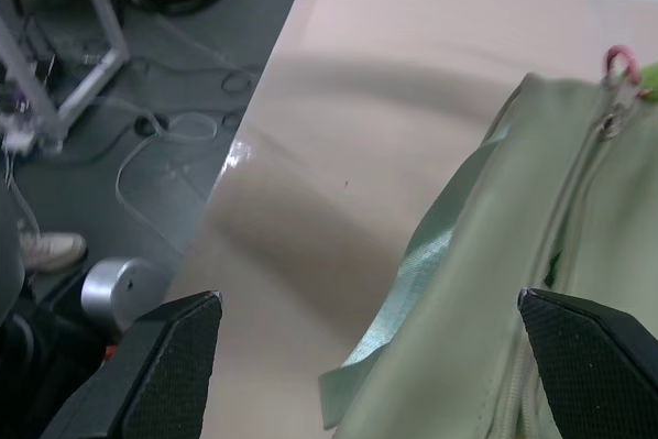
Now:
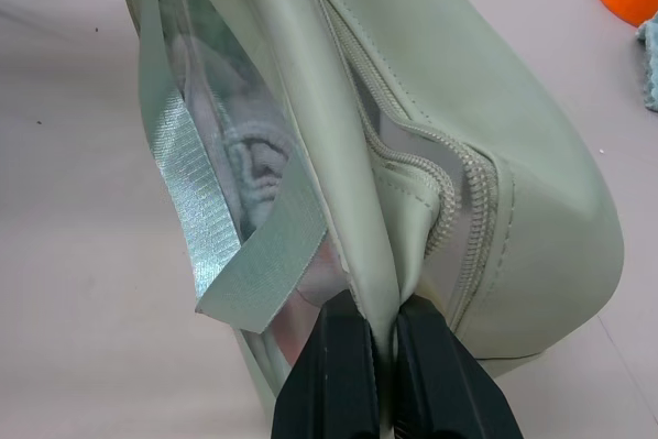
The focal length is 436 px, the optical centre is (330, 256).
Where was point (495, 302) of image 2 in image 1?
out of view
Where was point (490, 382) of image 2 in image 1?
on the gripper
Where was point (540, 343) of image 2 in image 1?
out of view
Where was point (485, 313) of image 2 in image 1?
out of view
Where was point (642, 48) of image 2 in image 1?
out of view
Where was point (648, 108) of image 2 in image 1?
out of view
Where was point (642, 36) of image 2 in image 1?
out of view
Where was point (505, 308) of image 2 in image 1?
out of view
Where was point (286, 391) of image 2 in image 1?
on the gripper
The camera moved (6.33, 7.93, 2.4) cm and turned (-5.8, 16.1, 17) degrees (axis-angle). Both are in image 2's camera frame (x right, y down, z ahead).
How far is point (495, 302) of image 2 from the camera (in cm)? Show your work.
Same point in image 1: out of view, so can't triangulate
Estimated depth ≈ 9.8 cm
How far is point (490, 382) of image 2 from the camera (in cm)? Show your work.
Same point in image 1: it moves with the camera, so can't triangulate
Estimated depth ≈ 6.7 cm
